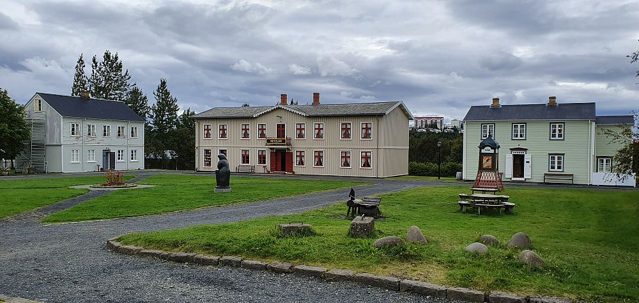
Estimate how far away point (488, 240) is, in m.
9.83
